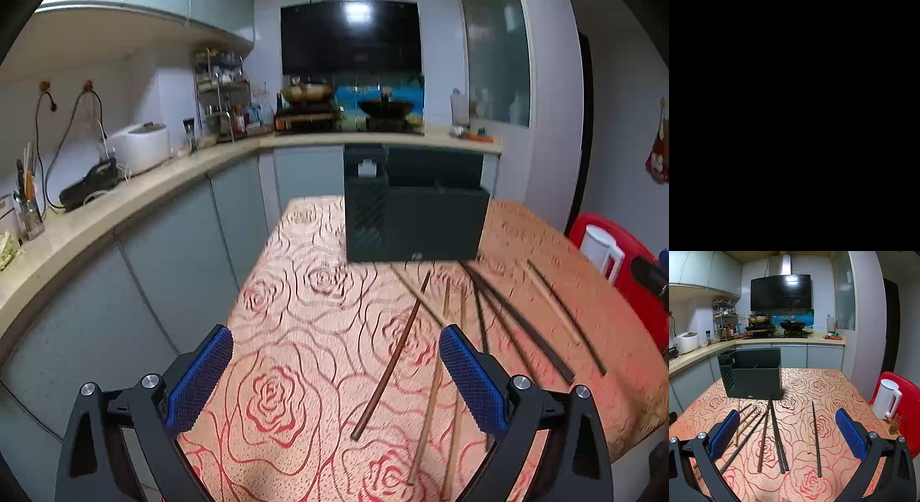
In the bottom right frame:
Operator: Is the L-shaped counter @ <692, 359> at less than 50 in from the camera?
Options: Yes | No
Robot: Yes
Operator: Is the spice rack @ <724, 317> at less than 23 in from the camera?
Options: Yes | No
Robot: No
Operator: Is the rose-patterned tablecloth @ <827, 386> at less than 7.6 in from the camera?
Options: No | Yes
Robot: No
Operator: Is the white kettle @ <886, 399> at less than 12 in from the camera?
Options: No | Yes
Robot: No
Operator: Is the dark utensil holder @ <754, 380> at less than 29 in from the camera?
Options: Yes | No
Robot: Yes
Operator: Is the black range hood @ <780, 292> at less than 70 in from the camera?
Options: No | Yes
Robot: Yes
